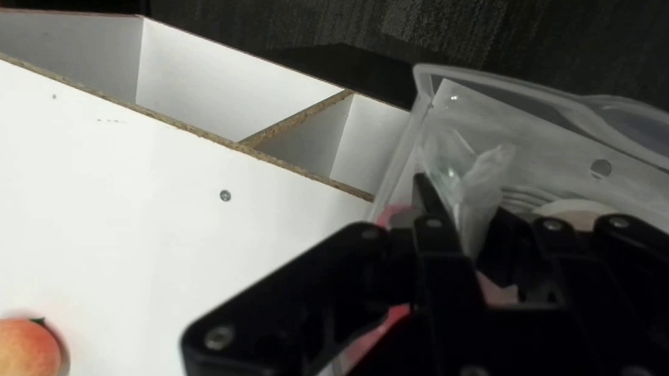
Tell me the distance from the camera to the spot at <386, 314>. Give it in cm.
12.6 cm
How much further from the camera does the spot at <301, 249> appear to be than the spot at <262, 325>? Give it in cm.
20.8 cm
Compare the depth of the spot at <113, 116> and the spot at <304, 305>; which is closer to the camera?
the spot at <304, 305>
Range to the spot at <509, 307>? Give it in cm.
9.4 cm
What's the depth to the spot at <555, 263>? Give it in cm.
9.7 cm
